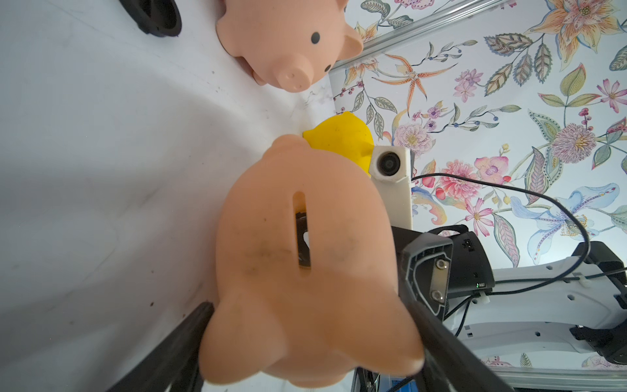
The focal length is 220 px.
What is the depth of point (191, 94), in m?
0.139
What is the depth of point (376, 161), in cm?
20.5
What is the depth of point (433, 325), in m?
0.079
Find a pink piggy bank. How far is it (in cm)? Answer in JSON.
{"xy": [290, 37], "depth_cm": 16.2}
